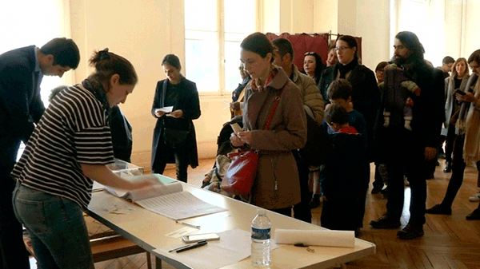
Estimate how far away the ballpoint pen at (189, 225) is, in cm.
190.4
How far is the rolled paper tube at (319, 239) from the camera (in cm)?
162.3
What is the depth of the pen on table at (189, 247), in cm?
162.9
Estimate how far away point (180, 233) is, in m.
1.817
